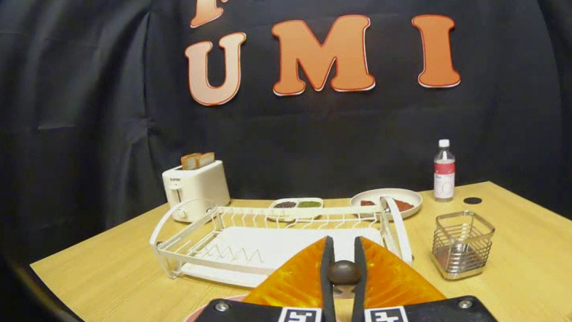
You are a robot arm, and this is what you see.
Relative to the camera, the white dish rack at pixel (271,240) sits at a depth of 0.52 metres.
As far as I can tell, the white toaster at pixel (195,188) is 0.63 metres from the camera.
From the lens, the bottle at pixel (444,170) is about 0.58 metres away.
From the camera's viewpoint, the closer of the spot at pixel (380,309) and the spot at pixel (135,59) is the spot at pixel (380,309).
The camera sees the spot at pixel (146,99) at a depth of 1.02 metres.
